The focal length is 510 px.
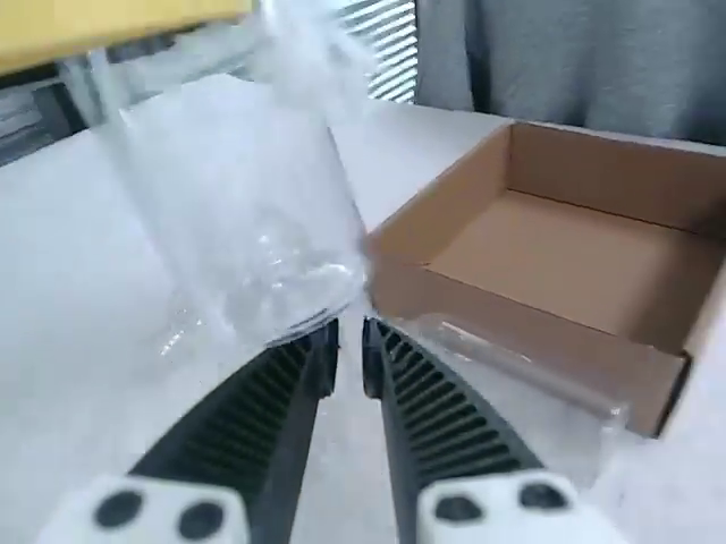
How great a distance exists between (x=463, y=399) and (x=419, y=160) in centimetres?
44.2

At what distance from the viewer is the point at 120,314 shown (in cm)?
36.1

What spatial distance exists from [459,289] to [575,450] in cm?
10.2

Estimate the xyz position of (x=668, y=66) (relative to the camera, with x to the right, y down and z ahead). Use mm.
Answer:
(250, -175, 435)

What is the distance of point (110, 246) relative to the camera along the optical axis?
17.54 inches

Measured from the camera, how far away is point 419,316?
32.4 cm

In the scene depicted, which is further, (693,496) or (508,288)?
(508,288)

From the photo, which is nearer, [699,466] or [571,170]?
[699,466]

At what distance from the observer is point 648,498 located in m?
0.215

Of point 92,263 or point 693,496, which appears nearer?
point 693,496

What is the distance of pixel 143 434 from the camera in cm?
27.2

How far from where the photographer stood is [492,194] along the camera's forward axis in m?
0.447

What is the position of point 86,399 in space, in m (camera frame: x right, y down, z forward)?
(-0.167, 0.074, 0.299)

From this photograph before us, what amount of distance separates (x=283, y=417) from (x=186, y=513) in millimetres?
29

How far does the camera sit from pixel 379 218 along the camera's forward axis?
1.416ft

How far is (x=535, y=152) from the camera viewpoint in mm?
438

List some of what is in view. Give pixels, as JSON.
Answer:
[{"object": "bottle", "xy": [244, 227]}]

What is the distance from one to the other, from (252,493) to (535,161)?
41.5cm
